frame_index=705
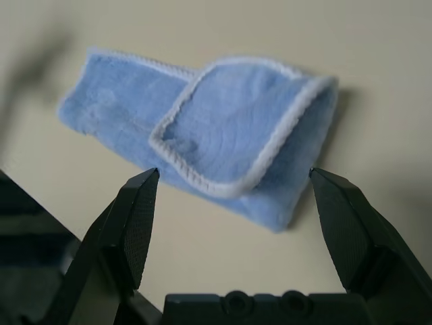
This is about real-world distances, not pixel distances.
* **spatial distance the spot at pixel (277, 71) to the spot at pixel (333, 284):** 175 millimeters
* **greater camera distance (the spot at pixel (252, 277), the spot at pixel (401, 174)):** the spot at pixel (252, 277)
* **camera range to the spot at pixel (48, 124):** 375 millimeters
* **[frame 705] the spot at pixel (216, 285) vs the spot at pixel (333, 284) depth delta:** 36 millimeters
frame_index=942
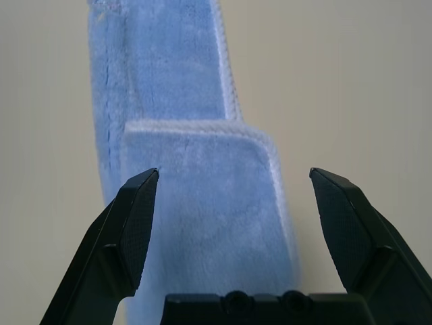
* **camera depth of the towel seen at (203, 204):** 205 millimeters
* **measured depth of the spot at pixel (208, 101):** 215 millimeters
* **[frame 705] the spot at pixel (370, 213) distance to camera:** 87 millimeters
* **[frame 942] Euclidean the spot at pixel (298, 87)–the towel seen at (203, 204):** 131 millimeters
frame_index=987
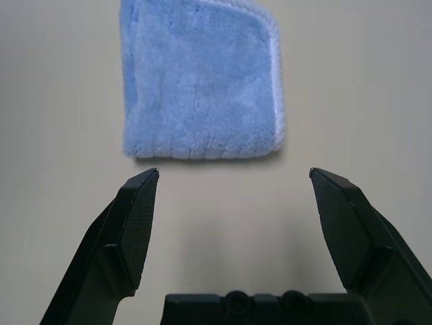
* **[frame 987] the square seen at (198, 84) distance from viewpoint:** 212 millimeters
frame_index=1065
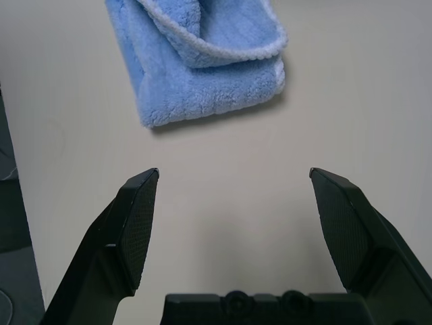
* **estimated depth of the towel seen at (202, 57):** 203 millimeters
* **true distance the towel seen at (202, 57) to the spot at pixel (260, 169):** 100 millimeters
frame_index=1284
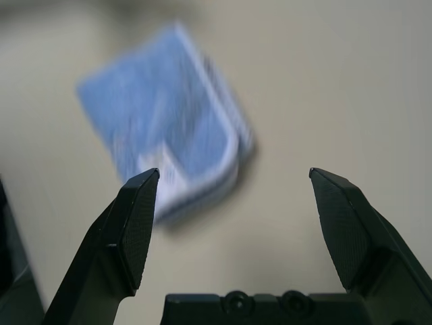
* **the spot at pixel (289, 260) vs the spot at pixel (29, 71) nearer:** the spot at pixel (289, 260)
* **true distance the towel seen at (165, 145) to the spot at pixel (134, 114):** 48 millimeters
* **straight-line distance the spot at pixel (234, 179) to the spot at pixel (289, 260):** 85 millimeters
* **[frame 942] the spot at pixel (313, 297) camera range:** 61 millimeters
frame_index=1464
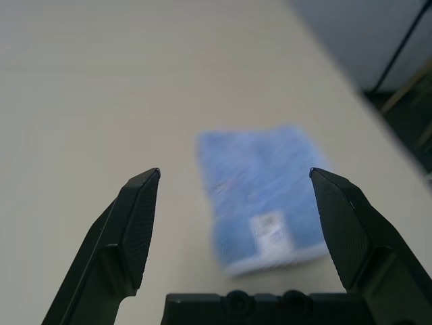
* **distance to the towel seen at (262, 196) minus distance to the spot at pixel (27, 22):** -222 millimeters
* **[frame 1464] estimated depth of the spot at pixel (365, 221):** 81 millimeters
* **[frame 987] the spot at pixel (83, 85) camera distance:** 222 millimeters
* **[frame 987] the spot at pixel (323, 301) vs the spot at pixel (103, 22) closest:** the spot at pixel (323, 301)
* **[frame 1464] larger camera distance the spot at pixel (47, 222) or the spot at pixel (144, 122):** the spot at pixel (144, 122)
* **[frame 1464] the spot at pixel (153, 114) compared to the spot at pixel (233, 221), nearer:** the spot at pixel (233, 221)
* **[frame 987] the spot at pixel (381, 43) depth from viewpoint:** 230 millimeters
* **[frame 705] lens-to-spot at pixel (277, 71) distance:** 221 millimeters
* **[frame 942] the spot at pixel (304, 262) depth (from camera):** 217 millimeters
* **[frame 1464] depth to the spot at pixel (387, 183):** 340 millimeters
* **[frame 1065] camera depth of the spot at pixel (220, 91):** 209 millimeters
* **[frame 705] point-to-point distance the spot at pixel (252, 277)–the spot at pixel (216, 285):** 35 millimeters
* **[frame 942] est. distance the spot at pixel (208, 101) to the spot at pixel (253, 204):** 90 millimeters
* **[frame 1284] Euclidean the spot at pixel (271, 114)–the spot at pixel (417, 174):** 141 millimeters
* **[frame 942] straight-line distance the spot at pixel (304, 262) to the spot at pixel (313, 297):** 172 millimeters
